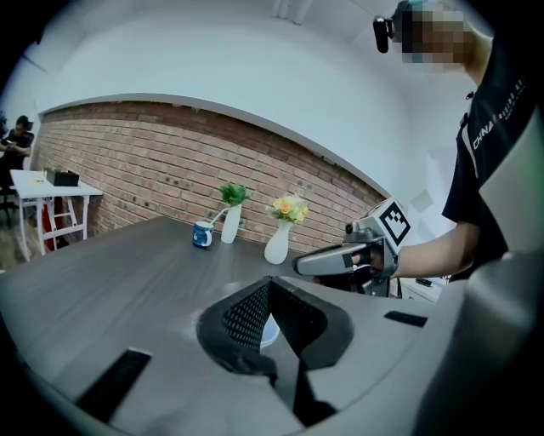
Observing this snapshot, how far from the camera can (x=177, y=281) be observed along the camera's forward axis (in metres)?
0.26

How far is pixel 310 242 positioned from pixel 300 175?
47.8cm

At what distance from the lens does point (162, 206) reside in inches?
25.46

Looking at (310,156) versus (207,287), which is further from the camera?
(310,156)

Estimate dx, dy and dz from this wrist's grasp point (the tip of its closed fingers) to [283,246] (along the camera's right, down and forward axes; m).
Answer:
(0.049, 0.090, 0.466)

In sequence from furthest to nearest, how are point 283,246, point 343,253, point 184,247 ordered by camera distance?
1. point 283,246
2. point 184,247
3. point 343,253

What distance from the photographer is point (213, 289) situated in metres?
0.29

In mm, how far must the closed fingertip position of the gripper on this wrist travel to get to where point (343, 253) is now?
102

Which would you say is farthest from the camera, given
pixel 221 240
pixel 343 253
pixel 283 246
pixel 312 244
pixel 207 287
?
pixel 312 244

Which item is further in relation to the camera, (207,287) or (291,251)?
(291,251)

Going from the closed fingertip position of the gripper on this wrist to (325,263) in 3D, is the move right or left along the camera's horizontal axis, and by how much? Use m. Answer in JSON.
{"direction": "right", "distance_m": 0.067}

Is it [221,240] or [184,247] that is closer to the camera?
[184,247]

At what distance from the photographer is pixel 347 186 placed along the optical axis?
3.032 feet

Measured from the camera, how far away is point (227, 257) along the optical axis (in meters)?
0.48

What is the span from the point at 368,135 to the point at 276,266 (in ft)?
3.67

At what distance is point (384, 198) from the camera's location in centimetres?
106.7

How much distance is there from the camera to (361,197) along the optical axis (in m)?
0.98

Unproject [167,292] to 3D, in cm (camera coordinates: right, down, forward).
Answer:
(-22.9, 17.0, 21.0)

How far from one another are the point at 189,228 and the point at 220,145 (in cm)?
51.7

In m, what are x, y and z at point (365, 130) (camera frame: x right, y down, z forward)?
(0.719, -0.641, 0.735)

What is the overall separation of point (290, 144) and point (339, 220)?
67.6 centimetres

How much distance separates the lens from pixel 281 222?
1.870 ft

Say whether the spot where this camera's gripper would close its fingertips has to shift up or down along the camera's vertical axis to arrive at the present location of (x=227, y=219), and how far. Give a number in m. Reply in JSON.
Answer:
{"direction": "up", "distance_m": 0.033}

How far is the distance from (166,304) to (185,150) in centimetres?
79.2

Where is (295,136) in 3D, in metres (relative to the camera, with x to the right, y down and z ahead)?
(0.143, -0.462, 0.680)

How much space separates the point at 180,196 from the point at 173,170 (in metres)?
0.16

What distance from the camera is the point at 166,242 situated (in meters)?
0.40
